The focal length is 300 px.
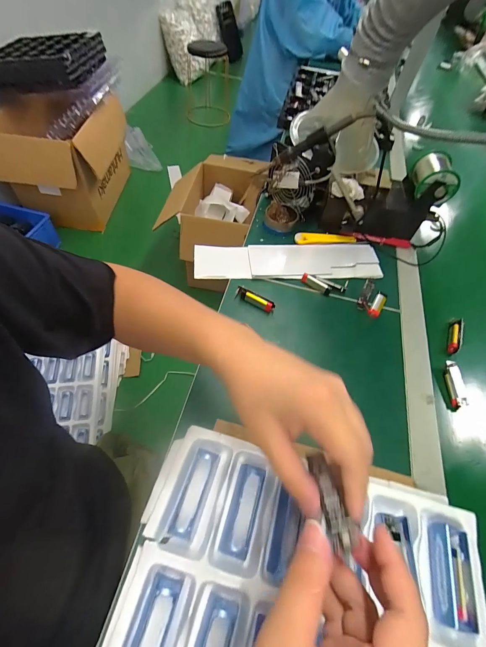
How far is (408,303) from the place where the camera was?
527 millimetres

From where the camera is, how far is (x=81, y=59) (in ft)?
4.230

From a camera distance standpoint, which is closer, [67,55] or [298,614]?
[298,614]

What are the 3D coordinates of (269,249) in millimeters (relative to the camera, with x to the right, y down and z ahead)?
(49, -139, 568)

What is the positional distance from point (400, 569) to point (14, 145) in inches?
71.78

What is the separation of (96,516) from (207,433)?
161 millimetres

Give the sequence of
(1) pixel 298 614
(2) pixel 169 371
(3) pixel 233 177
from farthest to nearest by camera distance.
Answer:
(3) pixel 233 177 → (2) pixel 169 371 → (1) pixel 298 614

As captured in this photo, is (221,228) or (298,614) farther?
(221,228)

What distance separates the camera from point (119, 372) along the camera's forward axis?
1.205 metres

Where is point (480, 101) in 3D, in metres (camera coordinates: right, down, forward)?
(0.912, -0.854, 1.156)

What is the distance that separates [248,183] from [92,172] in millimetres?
734

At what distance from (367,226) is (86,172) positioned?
1.364m

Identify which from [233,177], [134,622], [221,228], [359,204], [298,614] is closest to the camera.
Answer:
[298,614]

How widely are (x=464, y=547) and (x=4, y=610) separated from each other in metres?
0.411

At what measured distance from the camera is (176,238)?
1.838 metres

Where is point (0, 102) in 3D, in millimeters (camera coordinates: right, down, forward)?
(-1216, -1110, 1512)

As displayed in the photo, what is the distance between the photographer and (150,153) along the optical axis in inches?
86.69

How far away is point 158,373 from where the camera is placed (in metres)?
1.242

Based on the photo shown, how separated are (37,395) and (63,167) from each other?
1.509 metres

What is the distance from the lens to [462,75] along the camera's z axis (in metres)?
1.580

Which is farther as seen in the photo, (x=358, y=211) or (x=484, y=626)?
(x=358, y=211)

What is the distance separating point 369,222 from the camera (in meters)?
0.588

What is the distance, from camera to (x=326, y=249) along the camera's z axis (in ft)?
1.897
